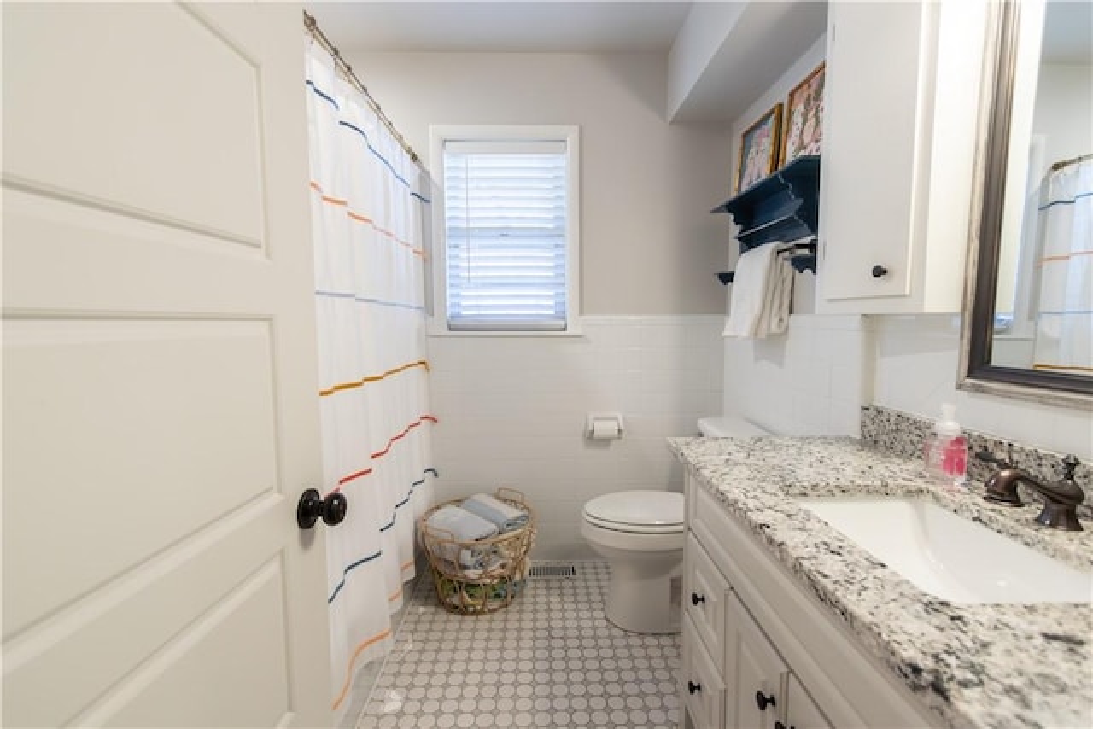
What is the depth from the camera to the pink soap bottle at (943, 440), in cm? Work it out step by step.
Edges: (950, 403), (944, 485)
True size parallel to the image plane ≈ 16.3 cm
Size in the image = √((950 − 944)² + (485 − 403)²) = 82 px
Focal length ≈ 460 px
Distance from the camera = focal length × true size ÷ size in the image = 460 × 16.3 ÷ 82 = 91.4 cm
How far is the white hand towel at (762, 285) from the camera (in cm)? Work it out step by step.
Edges: (769, 243), (754, 339)
True size parallel to the image plane ≈ 35.0 cm
Size in the image = √((769 − 754)² + (339 − 243)²) = 97 px
Distance from the camera = focal length × true size ÷ size in the image = 460 × 35.0 ÷ 97 = 166.0 cm
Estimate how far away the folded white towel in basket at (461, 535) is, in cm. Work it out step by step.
Edges: (426, 519), (486, 549)
True size parallel to the image plane ≈ 27.5 cm
Size in the image = √((486 − 426)² + (549 − 519)²) = 67 px
Distance from the camera = focal length × true size ÷ size in the image = 460 × 27.5 ÷ 67 = 188.8 cm
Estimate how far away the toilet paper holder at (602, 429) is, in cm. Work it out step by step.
Edges: (586, 428), (624, 428)
True size parallel to the image plane ≈ 18.7 cm
Size in the image = 624 − 586 = 38 px
Distance from the camera = focal length × true size ÷ size in the image = 460 × 18.7 ÷ 38 = 226.4 cm
